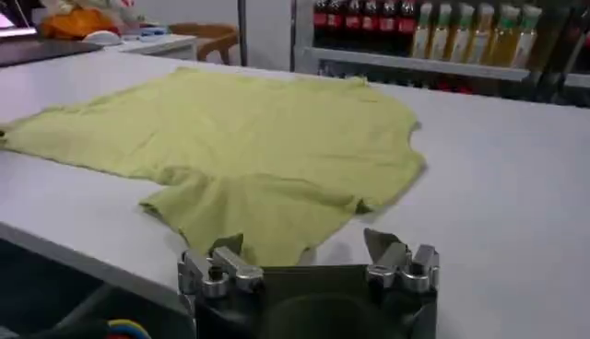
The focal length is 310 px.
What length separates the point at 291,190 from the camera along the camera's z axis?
0.944 ft

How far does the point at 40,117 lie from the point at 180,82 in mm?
241

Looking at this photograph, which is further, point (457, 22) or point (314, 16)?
point (314, 16)

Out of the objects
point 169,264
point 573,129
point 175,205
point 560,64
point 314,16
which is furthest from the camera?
point 314,16

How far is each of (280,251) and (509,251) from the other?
0.18 metres

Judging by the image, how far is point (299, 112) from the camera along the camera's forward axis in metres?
0.49

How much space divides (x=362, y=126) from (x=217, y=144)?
206 millimetres

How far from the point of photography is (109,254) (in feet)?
0.73

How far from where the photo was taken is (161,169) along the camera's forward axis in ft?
1.06

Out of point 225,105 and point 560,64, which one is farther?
point 560,64

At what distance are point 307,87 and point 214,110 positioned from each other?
20.6cm

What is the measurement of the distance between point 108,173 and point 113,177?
1.1 cm

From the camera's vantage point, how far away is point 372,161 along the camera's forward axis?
0.35 meters

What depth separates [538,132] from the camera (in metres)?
0.45

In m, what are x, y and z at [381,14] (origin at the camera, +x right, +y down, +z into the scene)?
(0.336, -0.655, 1.233)

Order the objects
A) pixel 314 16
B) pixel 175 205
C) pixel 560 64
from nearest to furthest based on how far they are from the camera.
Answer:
1. pixel 175 205
2. pixel 560 64
3. pixel 314 16

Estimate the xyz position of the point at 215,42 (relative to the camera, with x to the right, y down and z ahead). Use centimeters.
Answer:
(-42.0, -66.8, 153.1)

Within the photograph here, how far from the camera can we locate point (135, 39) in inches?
42.14

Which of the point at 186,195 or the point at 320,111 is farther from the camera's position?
the point at 320,111

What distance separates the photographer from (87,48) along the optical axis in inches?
34.63

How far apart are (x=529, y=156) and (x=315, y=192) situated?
30.0cm

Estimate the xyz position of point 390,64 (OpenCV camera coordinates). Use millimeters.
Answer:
(387, -470, 1283)

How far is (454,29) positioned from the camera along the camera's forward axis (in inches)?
46.30
